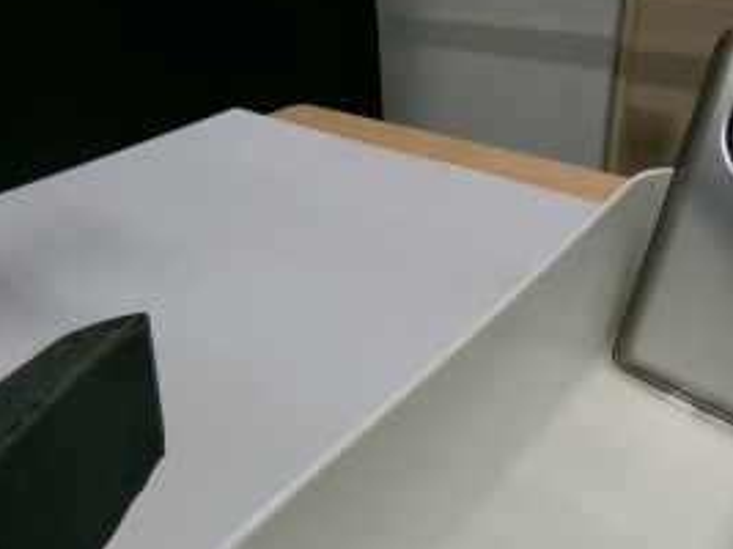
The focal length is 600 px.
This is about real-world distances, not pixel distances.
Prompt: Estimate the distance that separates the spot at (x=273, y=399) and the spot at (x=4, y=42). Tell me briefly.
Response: About 1.047 m apart.

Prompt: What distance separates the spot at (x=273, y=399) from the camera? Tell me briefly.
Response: That's 0.315 m.

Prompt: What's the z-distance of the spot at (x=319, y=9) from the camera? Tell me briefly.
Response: 1.543 m.

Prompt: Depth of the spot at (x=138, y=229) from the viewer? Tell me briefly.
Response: Approximately 0.503 m.

